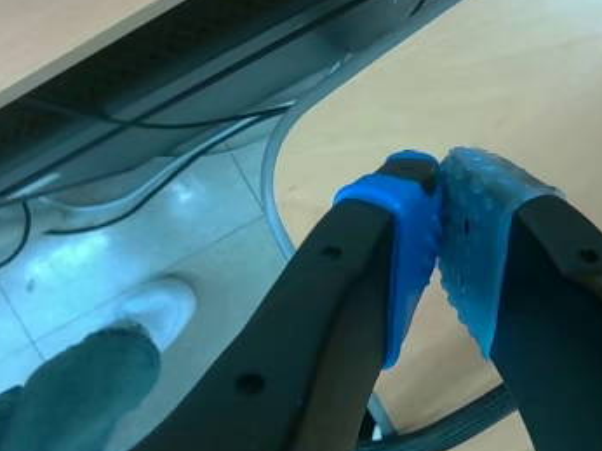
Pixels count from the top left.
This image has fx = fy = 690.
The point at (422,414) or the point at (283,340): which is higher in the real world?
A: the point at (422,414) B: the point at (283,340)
B

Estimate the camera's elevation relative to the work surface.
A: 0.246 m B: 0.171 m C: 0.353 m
C

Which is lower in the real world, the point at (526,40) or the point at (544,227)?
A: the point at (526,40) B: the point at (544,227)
A

